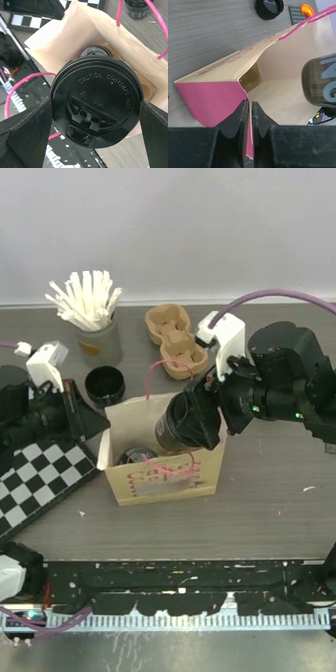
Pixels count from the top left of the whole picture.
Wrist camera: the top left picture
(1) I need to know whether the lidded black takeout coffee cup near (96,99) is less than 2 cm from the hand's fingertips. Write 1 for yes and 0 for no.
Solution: 1
